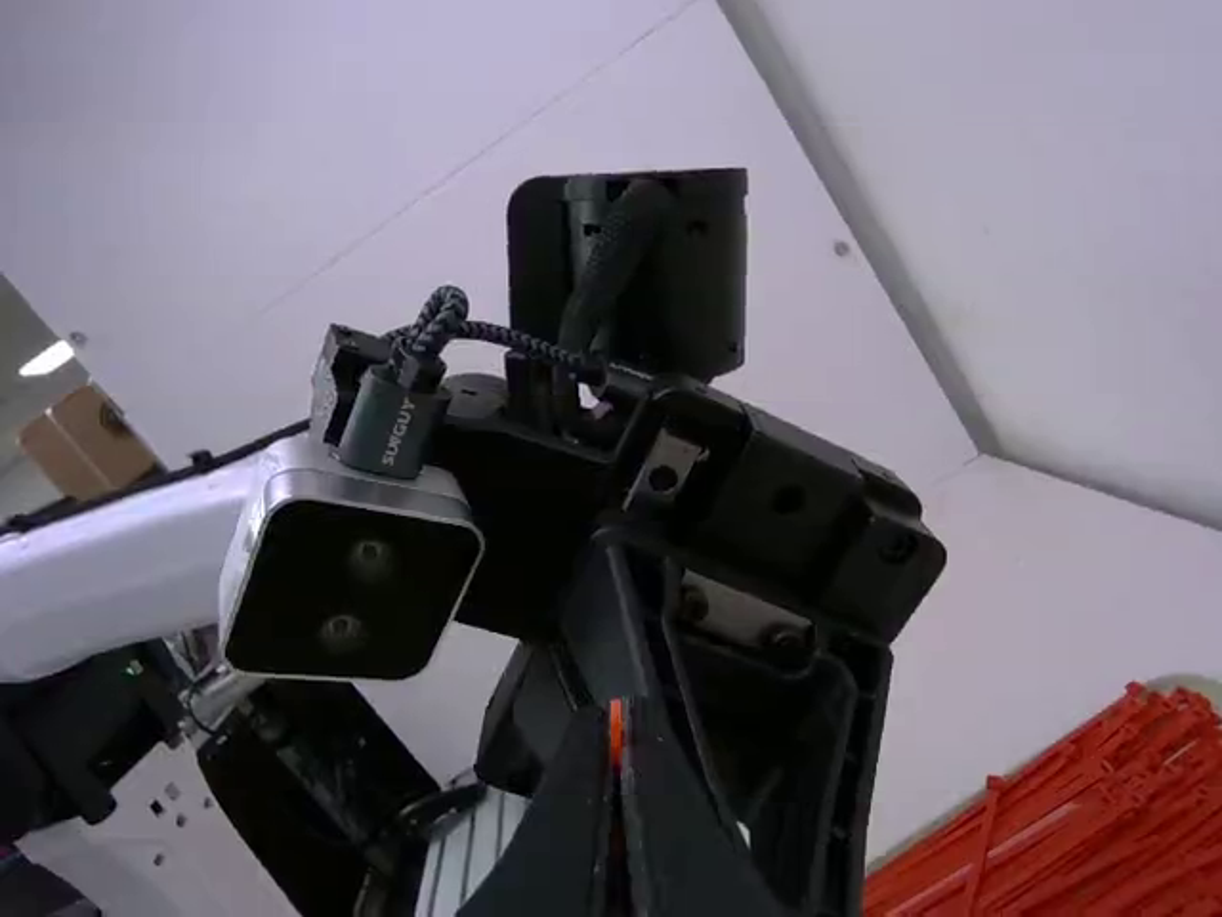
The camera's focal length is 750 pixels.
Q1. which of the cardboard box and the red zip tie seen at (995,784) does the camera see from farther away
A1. the cardboard box

